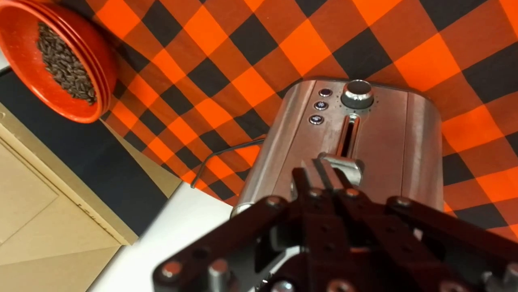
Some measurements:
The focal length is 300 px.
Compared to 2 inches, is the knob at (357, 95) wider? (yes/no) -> No
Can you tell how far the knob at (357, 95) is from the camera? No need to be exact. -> 10 inches
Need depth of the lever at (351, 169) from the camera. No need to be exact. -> 8 inches
